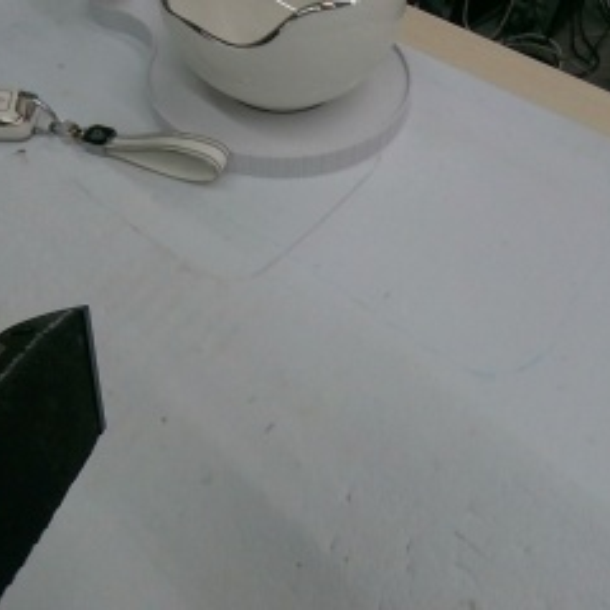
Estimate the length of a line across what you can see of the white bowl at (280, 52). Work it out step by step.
Physical span: about 10.5 cm
Edge pixels: (184, 55), (382, 55)
Apparent span = 382 - 184 = 198 px
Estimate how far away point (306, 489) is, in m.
0.217
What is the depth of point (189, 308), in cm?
26.2
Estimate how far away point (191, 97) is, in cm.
33.0
